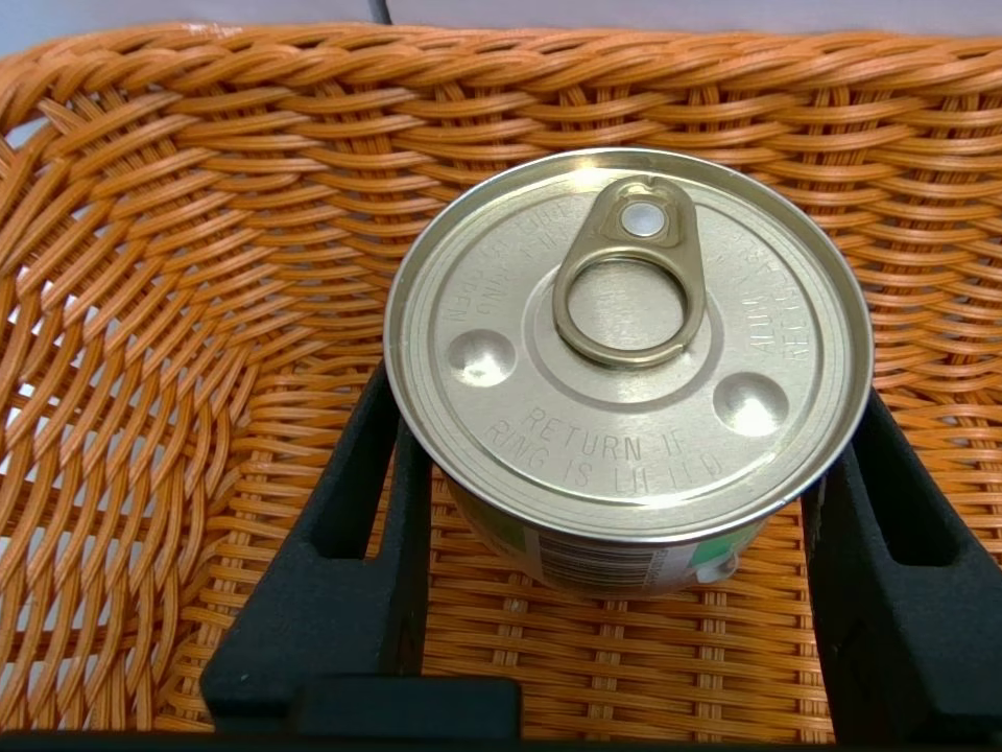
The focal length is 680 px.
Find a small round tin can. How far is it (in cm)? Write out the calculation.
Position in the image: (627, 322)
Edges: (453, 203), (784, 504)
Apparent size = √((784 − 453)² + (504 − 203)²) = 447 px
Physical size ≈ 6.6 cm
Distance = focal length × physical size / apparent size = 680 × 6.6 / 447 = 10.0 cm
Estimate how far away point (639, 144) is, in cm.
14.3
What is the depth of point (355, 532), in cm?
9.7
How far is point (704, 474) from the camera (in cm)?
8.6
